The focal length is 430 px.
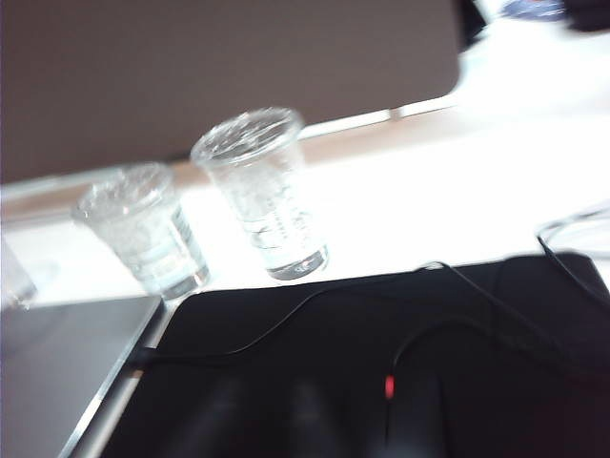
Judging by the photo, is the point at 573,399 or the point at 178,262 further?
the point at 178,262

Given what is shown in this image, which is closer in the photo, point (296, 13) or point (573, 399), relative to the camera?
point (573, 399)

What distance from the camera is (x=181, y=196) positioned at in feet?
2.14

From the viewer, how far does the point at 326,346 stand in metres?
0.33

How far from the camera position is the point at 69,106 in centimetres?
72.3

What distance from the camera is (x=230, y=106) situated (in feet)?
2.23

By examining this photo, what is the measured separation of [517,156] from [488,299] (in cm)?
22.2

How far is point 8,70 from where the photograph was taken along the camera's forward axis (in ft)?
2.28

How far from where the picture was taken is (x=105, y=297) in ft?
1.59

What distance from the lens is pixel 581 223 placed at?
36.9 cm

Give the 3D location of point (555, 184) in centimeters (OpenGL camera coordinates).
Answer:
(23.7, 4.2, -42.1)

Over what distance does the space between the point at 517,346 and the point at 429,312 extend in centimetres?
6.5

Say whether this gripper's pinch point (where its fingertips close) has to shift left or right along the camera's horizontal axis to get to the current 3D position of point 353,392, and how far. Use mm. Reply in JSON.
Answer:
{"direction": "right", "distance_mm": 38}

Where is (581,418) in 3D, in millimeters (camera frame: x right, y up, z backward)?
(151, -106, -242)

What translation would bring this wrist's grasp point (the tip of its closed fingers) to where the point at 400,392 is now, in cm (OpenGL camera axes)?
(6.6, -6.7, -18.0)

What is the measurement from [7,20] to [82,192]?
0.950 ft

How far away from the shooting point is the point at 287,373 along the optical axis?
12.77 inches

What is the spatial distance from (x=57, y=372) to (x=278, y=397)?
0.21 meters

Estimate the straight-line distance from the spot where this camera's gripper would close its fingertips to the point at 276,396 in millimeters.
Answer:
231

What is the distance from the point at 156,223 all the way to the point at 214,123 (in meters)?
0.35

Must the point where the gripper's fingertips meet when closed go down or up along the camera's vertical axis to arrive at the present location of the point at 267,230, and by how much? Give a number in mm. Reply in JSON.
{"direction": "up", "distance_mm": 35}

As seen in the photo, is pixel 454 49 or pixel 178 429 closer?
pixel 178 429

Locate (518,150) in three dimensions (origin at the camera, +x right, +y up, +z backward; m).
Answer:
(0.234, 0.087, -0.490)

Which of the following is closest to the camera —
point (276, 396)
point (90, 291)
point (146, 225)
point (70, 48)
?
point (276, 396)

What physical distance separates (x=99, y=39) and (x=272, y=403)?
0.59m

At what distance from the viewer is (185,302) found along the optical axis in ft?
1.41

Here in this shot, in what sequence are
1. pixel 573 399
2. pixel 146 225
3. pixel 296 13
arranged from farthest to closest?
1. pixel 296 13
2. pixel 146 225
3. pixel 573 399
